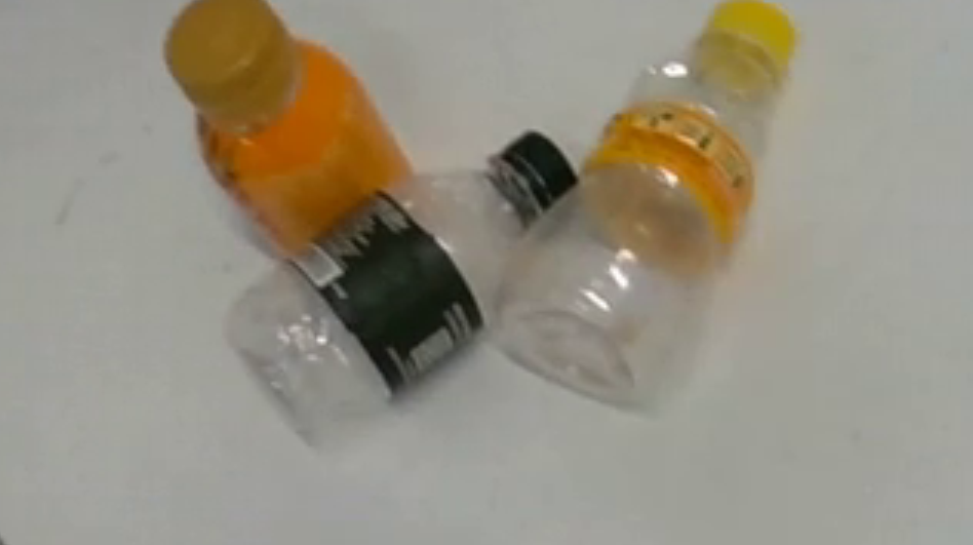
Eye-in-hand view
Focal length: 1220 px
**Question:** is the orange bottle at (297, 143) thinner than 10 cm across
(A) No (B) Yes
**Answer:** B

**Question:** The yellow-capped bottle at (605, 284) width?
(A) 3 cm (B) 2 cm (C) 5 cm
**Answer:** C

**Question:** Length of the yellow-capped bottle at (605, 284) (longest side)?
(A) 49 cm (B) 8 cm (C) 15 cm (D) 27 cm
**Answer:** C

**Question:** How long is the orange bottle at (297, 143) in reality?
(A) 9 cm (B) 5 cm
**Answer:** A

